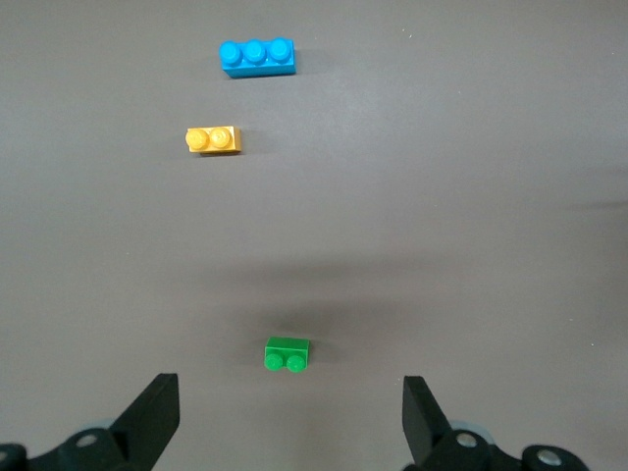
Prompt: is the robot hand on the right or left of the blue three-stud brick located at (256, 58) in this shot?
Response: Right.

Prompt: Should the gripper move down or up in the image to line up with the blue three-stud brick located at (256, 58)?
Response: Up.

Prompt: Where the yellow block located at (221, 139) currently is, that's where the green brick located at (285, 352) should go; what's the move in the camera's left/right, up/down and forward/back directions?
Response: 7.9 cm to the left, 29.6 cm up and 5.6 cm back.

